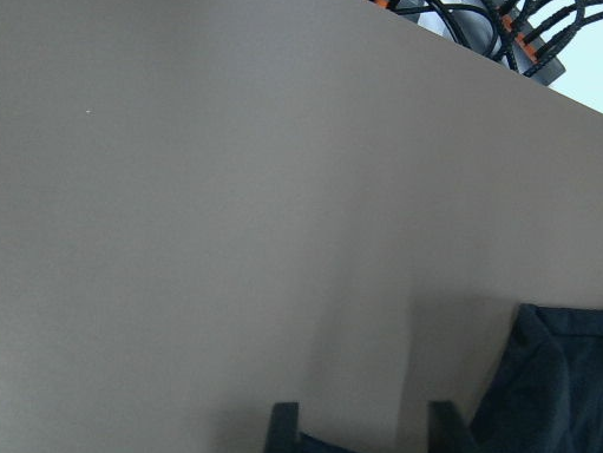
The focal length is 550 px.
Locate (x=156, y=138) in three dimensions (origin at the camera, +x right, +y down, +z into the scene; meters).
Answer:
(-0.071, -0.043, 0.273)

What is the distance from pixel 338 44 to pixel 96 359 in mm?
213

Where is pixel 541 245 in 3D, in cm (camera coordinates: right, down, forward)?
(14.3, 1.2, 31.8)

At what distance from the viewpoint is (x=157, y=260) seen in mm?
256

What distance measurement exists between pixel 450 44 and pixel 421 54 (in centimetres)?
2.4

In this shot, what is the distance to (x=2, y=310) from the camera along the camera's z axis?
23.3 centimetres

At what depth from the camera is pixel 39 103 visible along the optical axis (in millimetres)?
262

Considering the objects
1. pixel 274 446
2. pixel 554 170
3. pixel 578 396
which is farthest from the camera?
pixel 554 170

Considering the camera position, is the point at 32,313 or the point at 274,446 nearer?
the point at 274,446

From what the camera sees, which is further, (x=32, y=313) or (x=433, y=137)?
(x=433, y=137)

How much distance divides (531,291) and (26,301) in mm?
258

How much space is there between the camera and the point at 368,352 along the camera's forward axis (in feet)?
0.889

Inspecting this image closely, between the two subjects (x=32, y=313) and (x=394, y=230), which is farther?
(x=394, y=230)

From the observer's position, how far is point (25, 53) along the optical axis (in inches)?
10.51

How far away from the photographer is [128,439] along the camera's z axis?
0.232 metres

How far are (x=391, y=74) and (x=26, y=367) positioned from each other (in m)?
0.242

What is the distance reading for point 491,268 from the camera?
0.305 m

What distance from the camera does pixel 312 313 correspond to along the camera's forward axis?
26.9 cm

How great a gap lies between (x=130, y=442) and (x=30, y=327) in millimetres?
64

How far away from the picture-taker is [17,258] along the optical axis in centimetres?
24.1

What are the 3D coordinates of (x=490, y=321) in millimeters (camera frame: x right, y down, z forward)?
(103, 52, 294)

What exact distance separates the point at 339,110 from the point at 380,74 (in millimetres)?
38

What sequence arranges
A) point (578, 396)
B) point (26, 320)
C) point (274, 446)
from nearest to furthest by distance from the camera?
point (274, 446) → point (26, 320) → point (578, 396)
